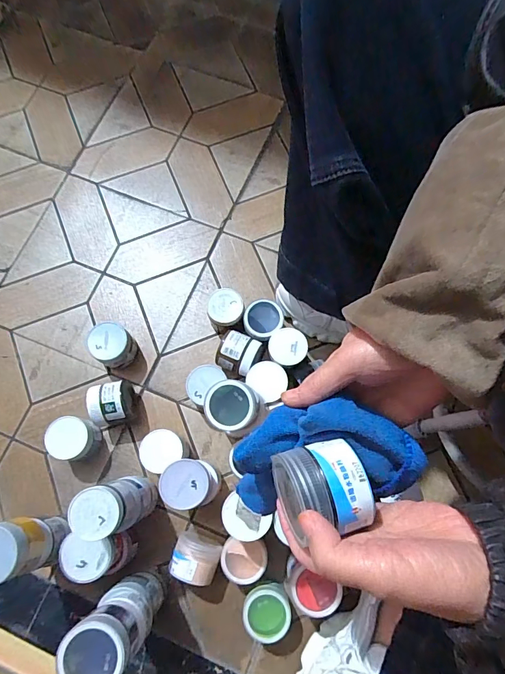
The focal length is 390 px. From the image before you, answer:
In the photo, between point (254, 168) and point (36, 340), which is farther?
point (254, 168)

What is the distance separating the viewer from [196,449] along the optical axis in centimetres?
57.6

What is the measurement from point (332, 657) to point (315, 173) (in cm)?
52.3

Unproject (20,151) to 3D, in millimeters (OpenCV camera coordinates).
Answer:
(-415, -326, 746)

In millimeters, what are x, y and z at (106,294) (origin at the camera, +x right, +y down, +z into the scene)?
(-239, -65, 657)

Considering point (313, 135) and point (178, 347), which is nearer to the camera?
point (313, 135)

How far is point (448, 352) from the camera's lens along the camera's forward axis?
228 mm

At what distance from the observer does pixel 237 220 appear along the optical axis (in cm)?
69.1

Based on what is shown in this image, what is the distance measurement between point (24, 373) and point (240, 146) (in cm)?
53.2

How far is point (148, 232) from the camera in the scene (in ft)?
2.28

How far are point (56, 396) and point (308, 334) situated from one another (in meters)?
0.40

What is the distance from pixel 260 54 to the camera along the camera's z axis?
77.0 cm

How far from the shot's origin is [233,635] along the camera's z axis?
49.8 cm

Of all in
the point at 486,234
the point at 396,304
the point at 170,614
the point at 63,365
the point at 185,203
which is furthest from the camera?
the point at 185,203

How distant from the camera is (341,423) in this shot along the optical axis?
0.26 metres

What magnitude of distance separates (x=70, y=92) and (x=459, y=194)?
810 millimetres

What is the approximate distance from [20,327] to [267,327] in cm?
39.8

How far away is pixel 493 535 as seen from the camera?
19.4 cm

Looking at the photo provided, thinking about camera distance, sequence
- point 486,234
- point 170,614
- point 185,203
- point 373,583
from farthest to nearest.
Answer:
point 185,203, point 170,614, point 486,234, point 373,583

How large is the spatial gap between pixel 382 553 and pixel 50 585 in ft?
1.75

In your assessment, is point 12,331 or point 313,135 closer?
point 313,135

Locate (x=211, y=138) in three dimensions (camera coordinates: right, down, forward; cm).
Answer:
(-7.4, -35.2, 74.6)

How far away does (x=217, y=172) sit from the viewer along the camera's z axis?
2.399ft
